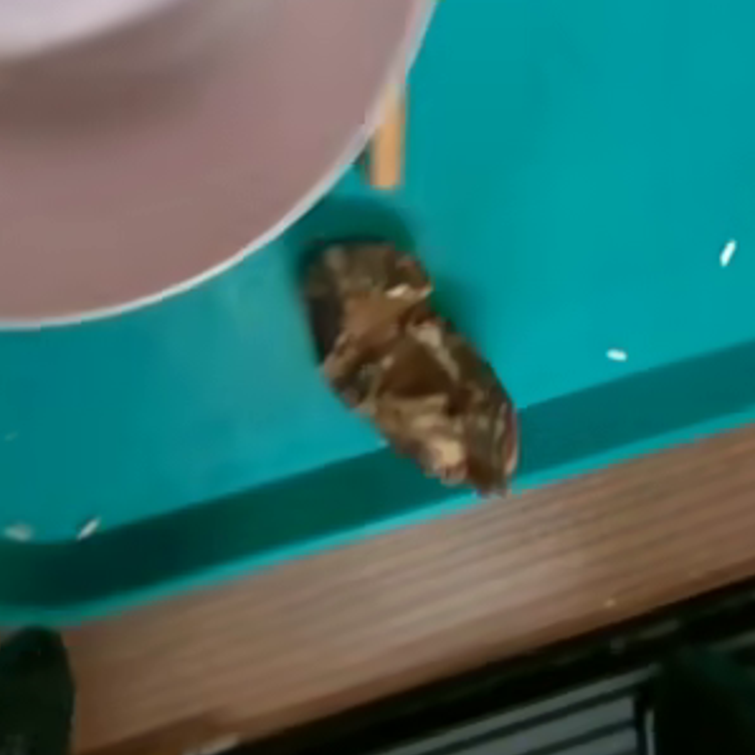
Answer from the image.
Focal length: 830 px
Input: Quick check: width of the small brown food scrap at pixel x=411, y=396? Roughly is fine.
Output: 3 centimeters
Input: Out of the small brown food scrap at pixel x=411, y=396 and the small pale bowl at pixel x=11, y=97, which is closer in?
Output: the small pale bowl
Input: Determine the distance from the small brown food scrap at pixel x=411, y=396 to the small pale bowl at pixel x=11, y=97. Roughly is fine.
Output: 9 centimeters
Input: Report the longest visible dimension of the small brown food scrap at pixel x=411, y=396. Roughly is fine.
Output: 6 centimeters
